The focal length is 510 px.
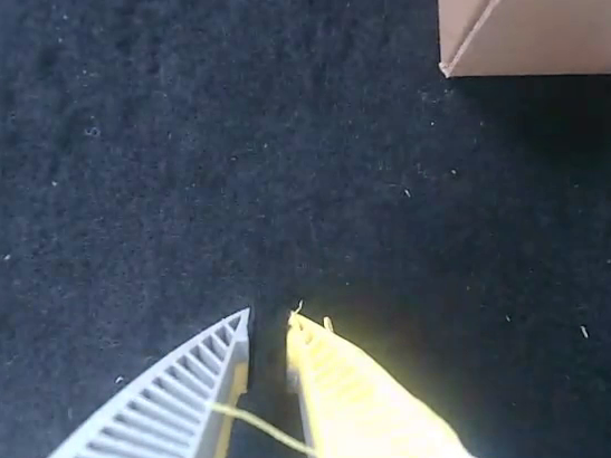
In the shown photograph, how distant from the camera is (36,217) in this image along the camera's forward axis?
0.14 m

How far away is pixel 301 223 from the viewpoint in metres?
0.13

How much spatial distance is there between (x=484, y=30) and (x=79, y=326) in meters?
0.12

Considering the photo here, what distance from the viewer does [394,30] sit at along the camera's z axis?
14.6cm

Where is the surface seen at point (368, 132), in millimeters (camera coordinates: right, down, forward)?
(17, -27, 141)

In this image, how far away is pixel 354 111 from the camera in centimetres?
14.2

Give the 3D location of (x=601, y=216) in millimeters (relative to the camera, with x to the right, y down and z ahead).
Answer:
(80, -3, 138)

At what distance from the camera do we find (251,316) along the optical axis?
0.442 feet

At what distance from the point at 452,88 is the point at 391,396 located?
0.09m

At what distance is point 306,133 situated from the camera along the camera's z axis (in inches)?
5.33

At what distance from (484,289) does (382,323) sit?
0.088ft

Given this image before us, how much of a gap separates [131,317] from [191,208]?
0.03 metres

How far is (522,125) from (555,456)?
86mm

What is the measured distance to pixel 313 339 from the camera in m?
0.11

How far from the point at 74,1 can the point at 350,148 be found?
92 mm

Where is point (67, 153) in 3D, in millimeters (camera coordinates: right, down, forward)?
(-64, -20, 137)

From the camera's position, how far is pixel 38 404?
0.13 meters

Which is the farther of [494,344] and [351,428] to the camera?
[494,344]

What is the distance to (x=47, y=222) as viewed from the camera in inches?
5.32

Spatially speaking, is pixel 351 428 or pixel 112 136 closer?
pixel 351 428
